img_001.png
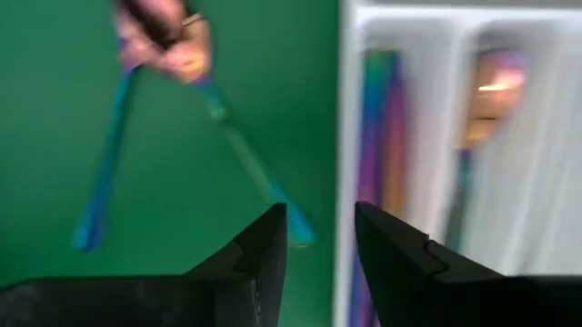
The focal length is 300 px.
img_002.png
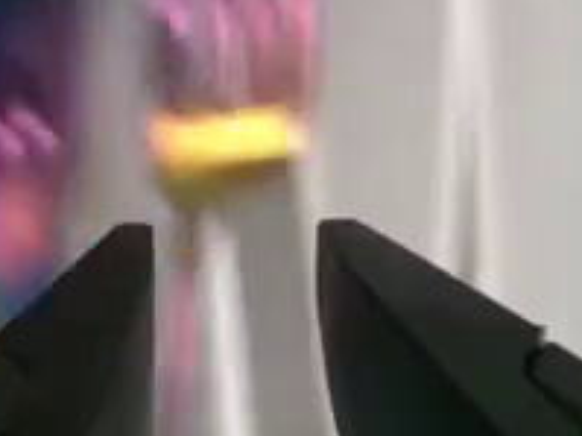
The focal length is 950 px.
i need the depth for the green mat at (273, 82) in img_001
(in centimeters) 20.1
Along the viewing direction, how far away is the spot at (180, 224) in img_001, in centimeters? 22.3
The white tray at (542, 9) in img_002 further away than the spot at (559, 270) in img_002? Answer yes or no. No.
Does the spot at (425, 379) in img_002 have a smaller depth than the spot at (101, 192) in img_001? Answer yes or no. Yes.
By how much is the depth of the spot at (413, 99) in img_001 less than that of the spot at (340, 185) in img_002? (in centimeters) 5.8
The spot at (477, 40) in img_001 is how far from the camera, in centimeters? 16.2
